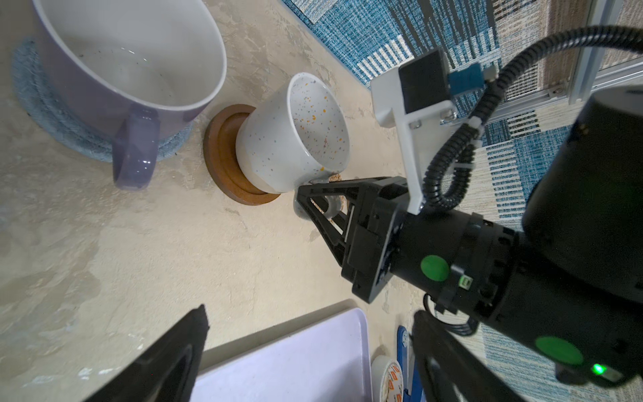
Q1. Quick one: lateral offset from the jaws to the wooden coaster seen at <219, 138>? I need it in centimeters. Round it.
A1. 9 centimeters left

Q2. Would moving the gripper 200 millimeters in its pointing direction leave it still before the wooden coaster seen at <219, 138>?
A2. no

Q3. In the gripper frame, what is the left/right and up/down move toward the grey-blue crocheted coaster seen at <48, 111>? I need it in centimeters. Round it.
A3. 17 centimeters left; 7 centimeters up

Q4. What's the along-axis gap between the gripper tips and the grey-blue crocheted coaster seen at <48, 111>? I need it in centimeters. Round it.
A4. 10 centimeters

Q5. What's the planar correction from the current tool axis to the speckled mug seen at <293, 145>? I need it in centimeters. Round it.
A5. 1 centimeter left; 4 centimeters up

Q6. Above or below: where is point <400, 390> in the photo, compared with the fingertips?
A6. below

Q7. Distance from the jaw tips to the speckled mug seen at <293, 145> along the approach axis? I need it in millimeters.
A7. 115 millimeters

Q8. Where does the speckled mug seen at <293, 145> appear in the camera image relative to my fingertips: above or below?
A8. above

